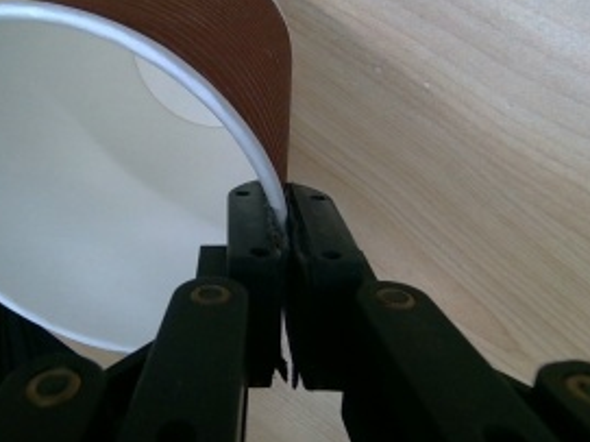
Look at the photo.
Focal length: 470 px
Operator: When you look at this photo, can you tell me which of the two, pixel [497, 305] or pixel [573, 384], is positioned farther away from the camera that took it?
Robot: pixel [497, 305]
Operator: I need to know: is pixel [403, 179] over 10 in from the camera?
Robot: No.
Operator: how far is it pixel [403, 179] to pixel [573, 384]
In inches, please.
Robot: 5.9 in
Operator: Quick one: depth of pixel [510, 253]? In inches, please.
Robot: About 8.3 in from the camera.
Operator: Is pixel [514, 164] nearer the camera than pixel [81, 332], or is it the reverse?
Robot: That's pixel [81, 332].
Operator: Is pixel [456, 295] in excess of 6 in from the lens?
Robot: Yes.
